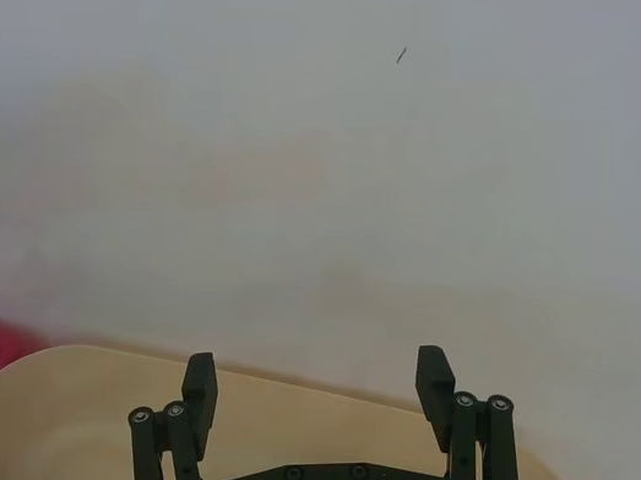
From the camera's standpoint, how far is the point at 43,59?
0.211 metres

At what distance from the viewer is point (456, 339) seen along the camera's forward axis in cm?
25.7

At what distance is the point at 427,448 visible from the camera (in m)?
0.291

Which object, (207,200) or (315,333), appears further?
(315,333)

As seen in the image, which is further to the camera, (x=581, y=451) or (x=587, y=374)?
(x=581, y=451)

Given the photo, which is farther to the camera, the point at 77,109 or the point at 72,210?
the point at 72,210

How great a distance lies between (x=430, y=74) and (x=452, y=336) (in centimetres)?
14.2

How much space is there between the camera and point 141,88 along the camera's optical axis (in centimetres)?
20.7

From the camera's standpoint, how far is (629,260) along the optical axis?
7.97 inches

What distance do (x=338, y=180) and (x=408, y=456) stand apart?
0.617 feet

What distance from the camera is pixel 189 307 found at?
29.3cm

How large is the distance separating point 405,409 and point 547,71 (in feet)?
0.705

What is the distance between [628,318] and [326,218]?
143 mm

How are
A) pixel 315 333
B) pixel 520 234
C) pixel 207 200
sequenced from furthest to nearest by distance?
pixel 315 333
pixel 207 200
pixel 520 234

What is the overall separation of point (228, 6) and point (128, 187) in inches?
4.43

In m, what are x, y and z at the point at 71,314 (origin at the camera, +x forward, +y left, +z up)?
(0.327, 0.175, -0.052)

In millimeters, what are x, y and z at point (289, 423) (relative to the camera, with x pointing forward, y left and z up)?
(304, 20, -118)

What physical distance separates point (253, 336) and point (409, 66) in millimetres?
187

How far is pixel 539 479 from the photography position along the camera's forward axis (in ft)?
0.890

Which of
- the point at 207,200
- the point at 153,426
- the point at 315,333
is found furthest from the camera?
the point at 315,333

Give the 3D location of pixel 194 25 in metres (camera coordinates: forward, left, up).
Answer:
(0.184, 0.048, 0.082)

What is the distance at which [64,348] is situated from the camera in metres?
0.304

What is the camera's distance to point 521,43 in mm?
158
